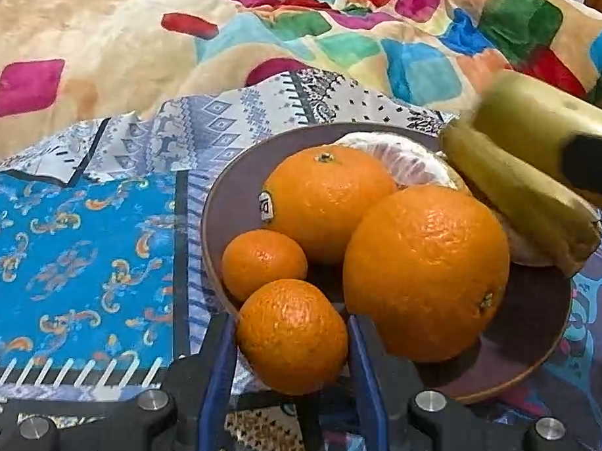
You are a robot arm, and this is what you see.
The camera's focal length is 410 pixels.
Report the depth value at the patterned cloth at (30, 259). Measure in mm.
Looks like 181 millimetres.
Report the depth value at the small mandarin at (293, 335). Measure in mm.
Looks like 107 millimetres.
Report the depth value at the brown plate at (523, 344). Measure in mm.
Looks like 151 millimetres.
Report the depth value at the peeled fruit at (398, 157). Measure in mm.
Looks like 205 millimetres.
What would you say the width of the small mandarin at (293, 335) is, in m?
Roughly 0.029 metres.
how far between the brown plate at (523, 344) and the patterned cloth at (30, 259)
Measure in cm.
~24.5 centimetres
